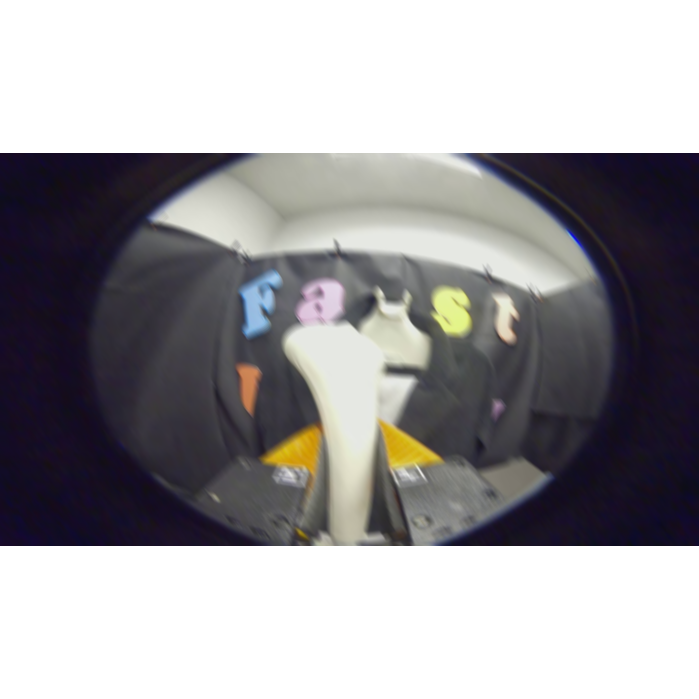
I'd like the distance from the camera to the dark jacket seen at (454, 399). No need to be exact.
204 millimeters
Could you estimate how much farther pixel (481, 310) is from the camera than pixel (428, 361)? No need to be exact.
408 millimeters
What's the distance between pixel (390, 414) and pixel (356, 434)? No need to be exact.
128 millimeters
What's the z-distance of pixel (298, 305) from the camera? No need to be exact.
724 millimeters
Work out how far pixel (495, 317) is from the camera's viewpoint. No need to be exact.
620 millimeters
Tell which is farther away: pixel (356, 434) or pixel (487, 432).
pixel (487, 432)
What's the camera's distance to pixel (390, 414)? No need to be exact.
220 millimeters
